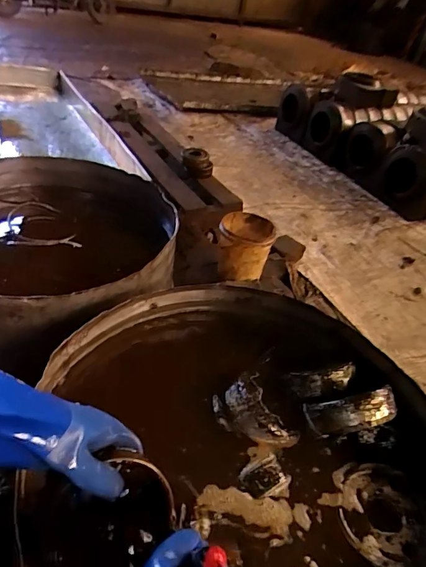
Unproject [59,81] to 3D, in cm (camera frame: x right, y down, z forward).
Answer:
(-59.8, -79.0, 161.1)

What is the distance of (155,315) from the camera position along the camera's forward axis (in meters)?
0.670

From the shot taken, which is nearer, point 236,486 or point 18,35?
point 236,486

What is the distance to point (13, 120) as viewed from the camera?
1510 mm

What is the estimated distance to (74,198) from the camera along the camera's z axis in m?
0.973

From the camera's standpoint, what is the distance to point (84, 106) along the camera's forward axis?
155.1cm

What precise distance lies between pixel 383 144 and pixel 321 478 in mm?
1315

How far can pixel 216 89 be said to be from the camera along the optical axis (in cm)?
205.4

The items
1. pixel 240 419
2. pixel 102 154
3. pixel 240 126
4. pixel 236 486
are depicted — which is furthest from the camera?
pixel 240 126

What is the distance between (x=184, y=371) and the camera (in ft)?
2.208

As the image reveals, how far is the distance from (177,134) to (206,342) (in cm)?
125.6

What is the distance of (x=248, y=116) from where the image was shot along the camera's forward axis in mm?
1836

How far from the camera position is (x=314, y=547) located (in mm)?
458

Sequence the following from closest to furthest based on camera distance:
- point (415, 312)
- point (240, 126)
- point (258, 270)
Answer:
point (258, 270)
point (415, 312)
point (240, 126)

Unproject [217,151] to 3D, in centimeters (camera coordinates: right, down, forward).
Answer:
(1.6, -53.8, 167.3)

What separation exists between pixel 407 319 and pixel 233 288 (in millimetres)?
700

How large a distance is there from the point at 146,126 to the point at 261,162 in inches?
18.16

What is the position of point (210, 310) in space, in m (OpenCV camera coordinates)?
(-0.004, 0.046, 0.699)

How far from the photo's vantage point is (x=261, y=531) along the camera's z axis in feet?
1.516

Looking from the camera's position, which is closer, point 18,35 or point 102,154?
point 102,154

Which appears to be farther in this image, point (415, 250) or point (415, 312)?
point (415, 250)

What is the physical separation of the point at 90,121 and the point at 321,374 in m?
1.347

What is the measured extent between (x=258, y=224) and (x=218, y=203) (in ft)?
0.780
